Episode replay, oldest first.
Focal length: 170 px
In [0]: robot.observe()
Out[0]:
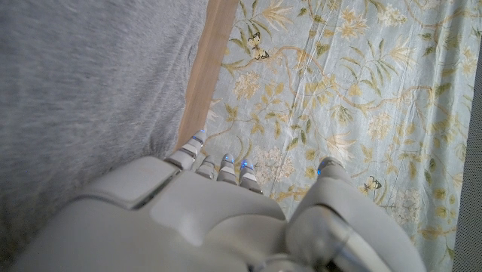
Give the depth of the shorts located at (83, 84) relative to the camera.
Estimated at 9.9 centimetres.
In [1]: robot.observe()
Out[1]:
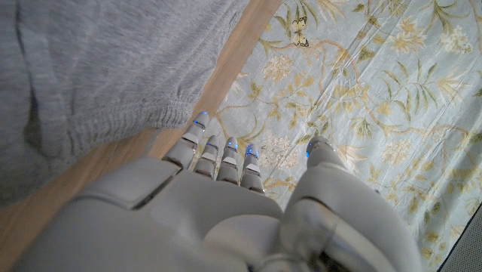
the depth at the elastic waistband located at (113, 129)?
Around 14.8 centimetres.
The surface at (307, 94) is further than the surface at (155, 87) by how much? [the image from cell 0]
The surface at (307, 94) is farther by 35.7 centimetres.
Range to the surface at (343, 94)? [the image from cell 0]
52.5 centimetres from the camera.
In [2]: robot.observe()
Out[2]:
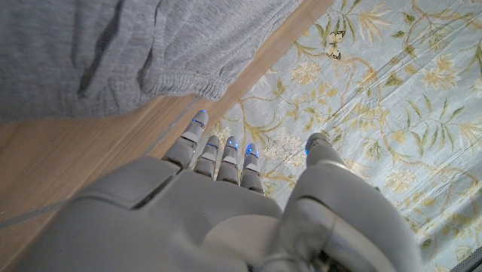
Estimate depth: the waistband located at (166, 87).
The camera is 19.2 centimetres from the waistband located at (166, 87).
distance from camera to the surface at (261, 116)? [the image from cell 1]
That's 50.9 centimetres.
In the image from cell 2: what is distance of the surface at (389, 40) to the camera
51.4 centimetres, roughly.
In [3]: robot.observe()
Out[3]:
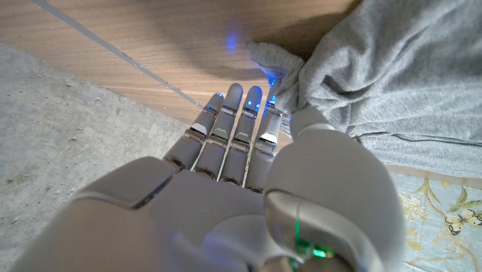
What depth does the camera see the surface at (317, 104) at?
Somewhere near 11.4 centimetres.
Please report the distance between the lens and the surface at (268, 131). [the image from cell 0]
Its depth is about 50.1 centimetres.
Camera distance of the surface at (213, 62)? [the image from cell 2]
It's roughly 22.0 centimetres from the lens.
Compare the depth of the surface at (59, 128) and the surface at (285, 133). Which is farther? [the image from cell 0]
The surface at (285, 133) is more distant.
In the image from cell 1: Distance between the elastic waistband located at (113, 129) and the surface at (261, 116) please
That's roughly 40.3 centimetres.
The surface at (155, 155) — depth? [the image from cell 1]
I'd estimate 28.4 centimetres.
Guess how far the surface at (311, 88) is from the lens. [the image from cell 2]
Maybe 53.8 centimetres.
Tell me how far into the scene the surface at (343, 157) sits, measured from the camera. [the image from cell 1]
The depth is 50.9 centimetres.
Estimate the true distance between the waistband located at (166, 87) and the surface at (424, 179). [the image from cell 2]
About 74.3 centimetres.
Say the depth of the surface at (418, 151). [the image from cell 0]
Depth: 51.9 centimetres.
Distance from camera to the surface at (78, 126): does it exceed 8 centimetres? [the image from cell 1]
Yes.
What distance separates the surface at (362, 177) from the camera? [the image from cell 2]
I'd say 53.4 centimetres.
